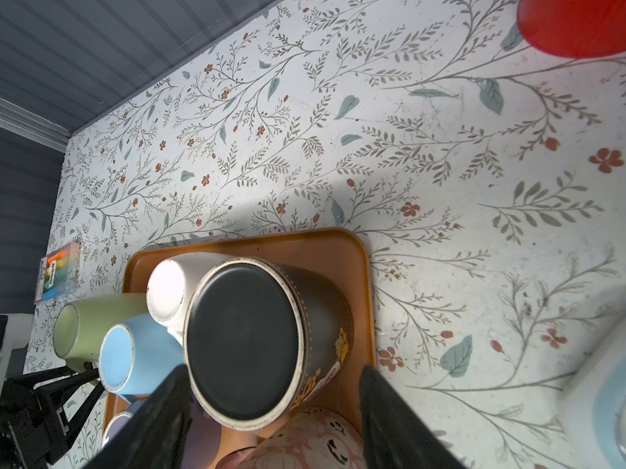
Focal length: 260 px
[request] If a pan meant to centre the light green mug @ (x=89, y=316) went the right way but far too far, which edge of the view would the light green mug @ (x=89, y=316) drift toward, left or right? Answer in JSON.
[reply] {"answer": "right"}
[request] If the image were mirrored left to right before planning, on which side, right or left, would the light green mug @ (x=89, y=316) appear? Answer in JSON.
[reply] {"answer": "right"}
